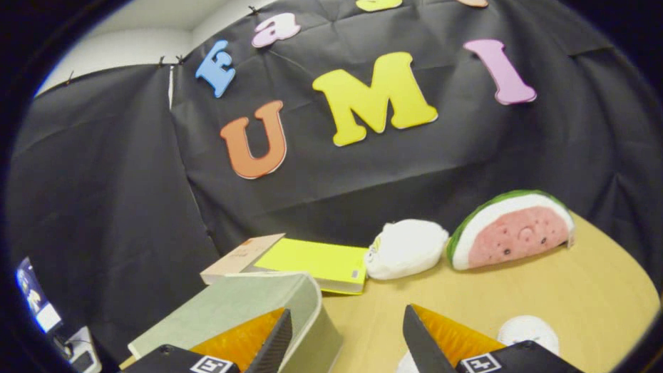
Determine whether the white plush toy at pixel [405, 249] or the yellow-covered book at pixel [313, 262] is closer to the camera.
the white plush toy
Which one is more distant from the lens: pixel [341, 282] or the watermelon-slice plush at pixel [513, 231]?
pixel [341, 282]
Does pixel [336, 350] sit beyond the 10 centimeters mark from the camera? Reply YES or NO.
YES
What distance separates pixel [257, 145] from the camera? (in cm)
89.5 centimeters
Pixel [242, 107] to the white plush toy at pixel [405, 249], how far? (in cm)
91.7 centimeters
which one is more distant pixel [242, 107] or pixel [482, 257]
pixel [242, 107]
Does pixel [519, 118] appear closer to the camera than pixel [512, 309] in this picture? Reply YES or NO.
NO
